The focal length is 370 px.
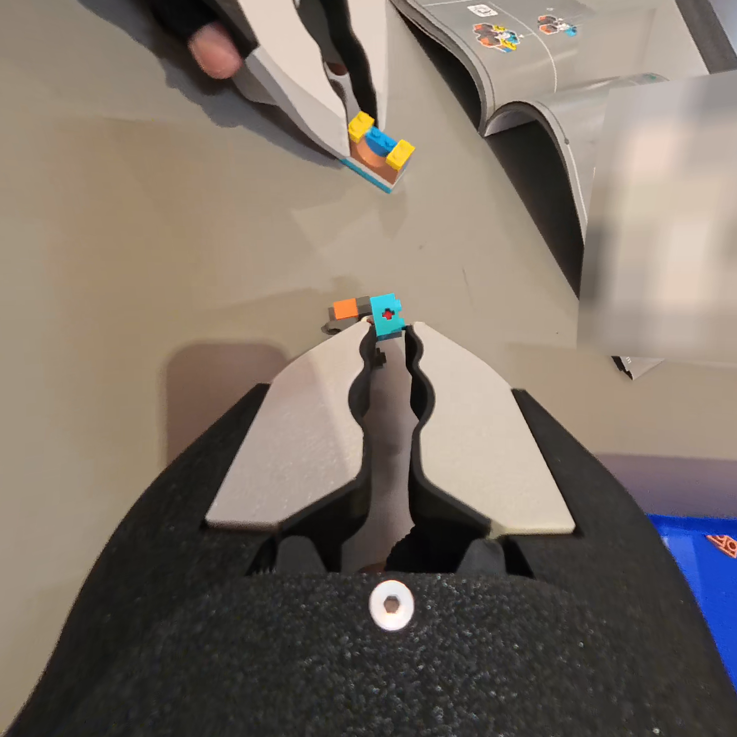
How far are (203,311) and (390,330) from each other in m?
0.082

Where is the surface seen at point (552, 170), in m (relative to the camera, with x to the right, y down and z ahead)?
(0.117, -0.126, 0.218)

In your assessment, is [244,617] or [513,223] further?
[513,223]

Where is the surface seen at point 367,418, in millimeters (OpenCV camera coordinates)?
(0, 22, 164)

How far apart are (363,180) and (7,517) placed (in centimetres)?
19.9

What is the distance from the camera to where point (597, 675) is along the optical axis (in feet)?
0.146

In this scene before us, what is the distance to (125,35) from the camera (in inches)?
7.18

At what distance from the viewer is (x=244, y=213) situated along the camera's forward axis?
174mm

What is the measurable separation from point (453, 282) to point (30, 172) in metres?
0.192

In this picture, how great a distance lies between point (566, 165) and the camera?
17.3cm

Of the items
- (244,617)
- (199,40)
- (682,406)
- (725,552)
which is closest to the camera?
(244,617)

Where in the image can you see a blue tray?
(734, 668)

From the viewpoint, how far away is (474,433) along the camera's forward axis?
0.268 feet

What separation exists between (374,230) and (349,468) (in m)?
0.143

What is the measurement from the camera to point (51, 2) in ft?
0.587

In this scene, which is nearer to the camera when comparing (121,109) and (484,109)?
(121,109)

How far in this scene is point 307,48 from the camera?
0.473 feet

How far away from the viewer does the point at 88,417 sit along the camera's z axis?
0.145 meters
